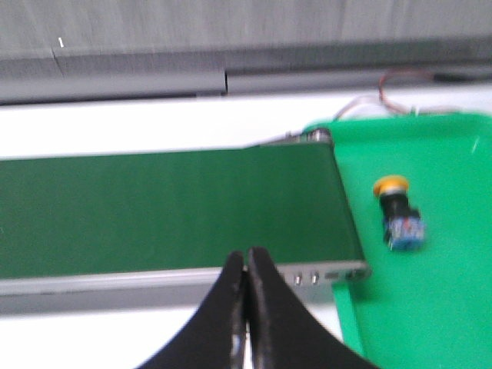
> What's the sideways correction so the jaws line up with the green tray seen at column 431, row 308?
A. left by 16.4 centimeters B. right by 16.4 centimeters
B
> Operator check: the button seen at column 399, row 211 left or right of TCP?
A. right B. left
A
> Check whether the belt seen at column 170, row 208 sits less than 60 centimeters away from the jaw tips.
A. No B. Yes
B
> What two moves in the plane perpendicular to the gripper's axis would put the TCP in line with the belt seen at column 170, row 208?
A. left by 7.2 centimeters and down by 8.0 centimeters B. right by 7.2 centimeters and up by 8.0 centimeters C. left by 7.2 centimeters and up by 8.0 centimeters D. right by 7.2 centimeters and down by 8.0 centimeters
A
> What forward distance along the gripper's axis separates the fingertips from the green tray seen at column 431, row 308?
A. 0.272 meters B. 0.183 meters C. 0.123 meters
B
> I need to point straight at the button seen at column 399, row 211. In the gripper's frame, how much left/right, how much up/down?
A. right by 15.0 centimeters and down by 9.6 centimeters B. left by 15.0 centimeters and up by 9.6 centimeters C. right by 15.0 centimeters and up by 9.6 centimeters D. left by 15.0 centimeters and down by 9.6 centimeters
A
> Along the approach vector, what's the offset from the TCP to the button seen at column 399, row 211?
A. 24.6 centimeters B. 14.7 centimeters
A
